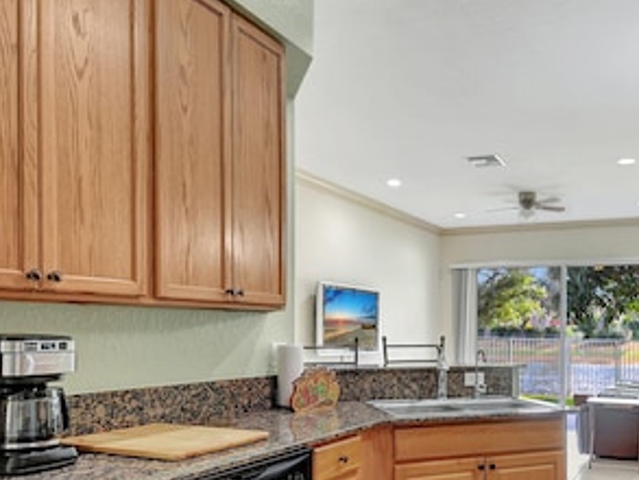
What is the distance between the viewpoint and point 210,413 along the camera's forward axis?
2691mm

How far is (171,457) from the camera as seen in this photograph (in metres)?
1.90

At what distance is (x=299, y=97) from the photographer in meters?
4.55

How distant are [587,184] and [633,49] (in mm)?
3085

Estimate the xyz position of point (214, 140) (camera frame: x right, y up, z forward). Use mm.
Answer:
(-355, 348, 2484)

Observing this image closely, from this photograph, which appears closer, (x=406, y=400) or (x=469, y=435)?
(x=469, y=435)

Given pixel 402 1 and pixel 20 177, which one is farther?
pixel 402 1

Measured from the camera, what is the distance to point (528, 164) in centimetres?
577

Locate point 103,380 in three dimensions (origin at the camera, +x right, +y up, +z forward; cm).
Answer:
(-71, -49, 233)

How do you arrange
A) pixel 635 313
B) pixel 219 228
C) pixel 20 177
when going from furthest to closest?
1. pixel 635 313
2. pixel 219 228
3. pixel 20 177

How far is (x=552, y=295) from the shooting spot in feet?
27.6

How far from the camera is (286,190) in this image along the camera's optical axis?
9.58ft

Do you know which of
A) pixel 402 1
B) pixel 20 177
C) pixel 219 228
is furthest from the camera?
pixel 402 1

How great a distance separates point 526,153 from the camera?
5.45m

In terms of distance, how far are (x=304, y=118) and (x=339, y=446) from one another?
3072mm

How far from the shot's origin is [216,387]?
274 cm

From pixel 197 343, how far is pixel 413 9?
1.93 m

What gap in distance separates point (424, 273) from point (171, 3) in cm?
706

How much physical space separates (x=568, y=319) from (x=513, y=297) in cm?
86

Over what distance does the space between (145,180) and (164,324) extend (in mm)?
627

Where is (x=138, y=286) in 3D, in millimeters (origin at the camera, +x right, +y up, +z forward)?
(-547, -158, 2149)

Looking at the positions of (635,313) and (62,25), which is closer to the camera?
(62,25)

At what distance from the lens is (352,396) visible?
318 centimetres
